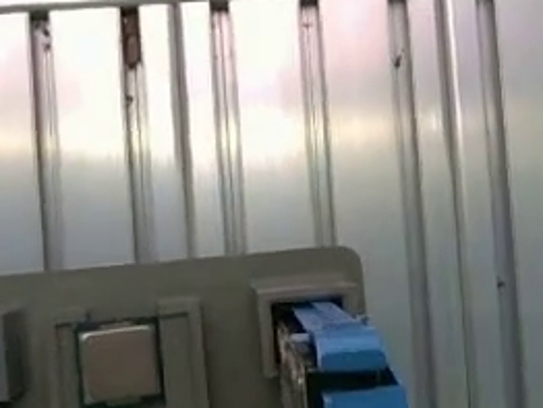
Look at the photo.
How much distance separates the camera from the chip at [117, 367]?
34.3 cm

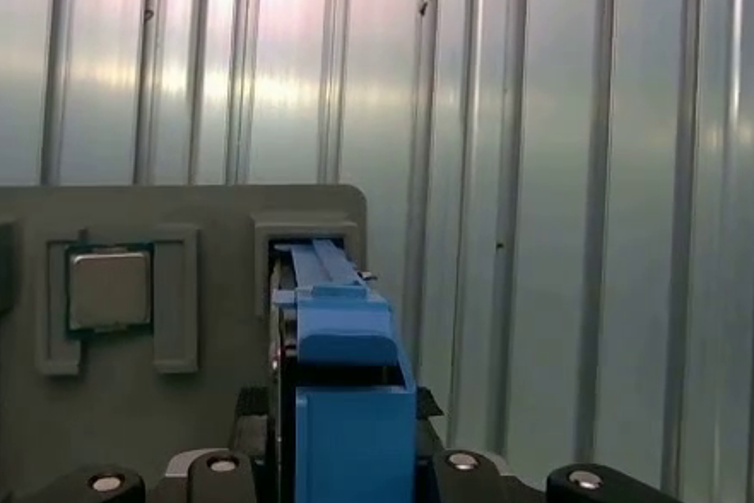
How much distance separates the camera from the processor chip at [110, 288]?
27.5 cm

